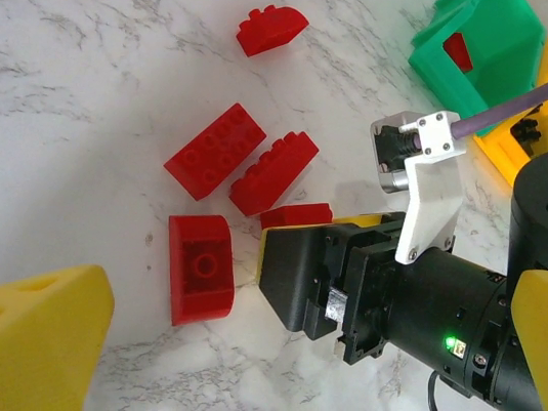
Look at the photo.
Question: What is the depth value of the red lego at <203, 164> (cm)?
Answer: Depth: 24.8 centimeters.

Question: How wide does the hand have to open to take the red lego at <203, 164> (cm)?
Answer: Something like 3.1 centimeters.

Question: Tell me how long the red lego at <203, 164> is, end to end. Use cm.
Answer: Estimated 6.4 centimeters.

